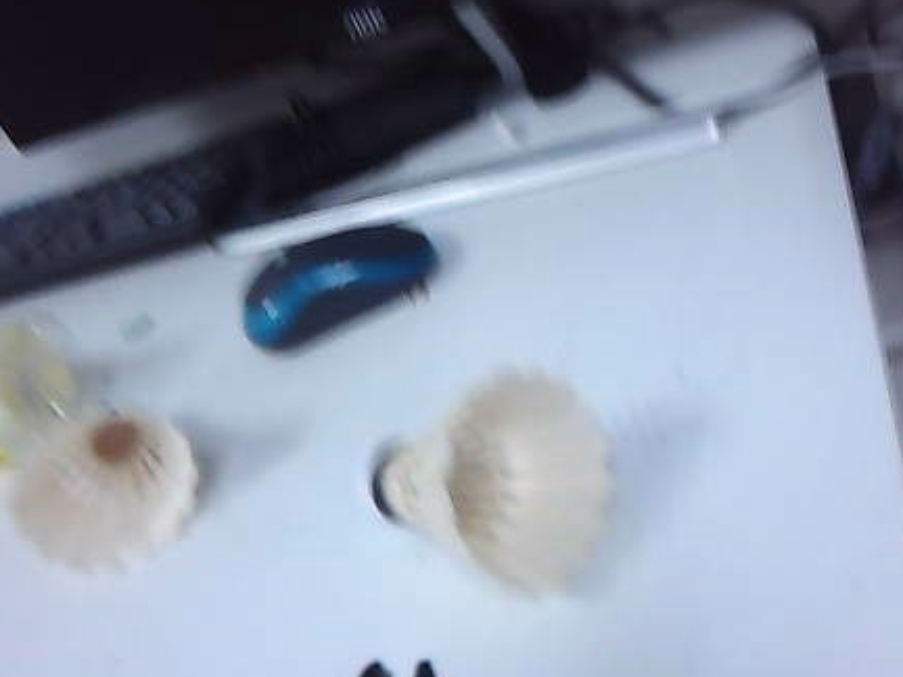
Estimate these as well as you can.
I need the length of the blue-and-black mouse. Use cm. about 9.1 cm
